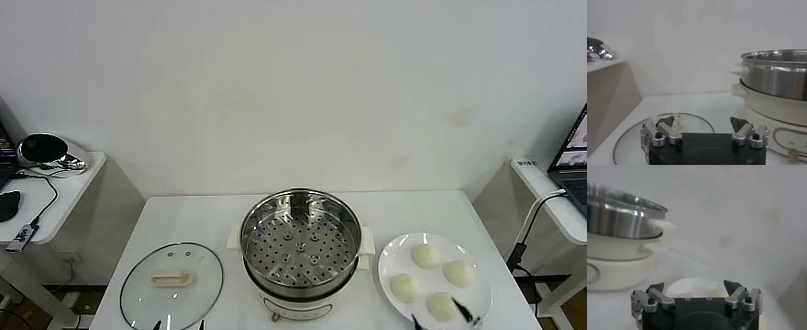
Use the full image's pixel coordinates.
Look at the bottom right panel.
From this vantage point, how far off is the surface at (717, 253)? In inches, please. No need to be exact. 28in, roughly.
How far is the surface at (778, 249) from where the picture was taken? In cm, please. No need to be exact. I'd say 64cm.
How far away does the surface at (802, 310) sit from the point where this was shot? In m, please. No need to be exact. 0.66m or so.
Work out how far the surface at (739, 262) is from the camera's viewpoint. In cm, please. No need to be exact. Depth: 69cm.
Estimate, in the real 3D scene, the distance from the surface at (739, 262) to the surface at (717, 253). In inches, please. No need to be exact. Just about 4in.
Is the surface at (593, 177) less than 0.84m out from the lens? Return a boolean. true
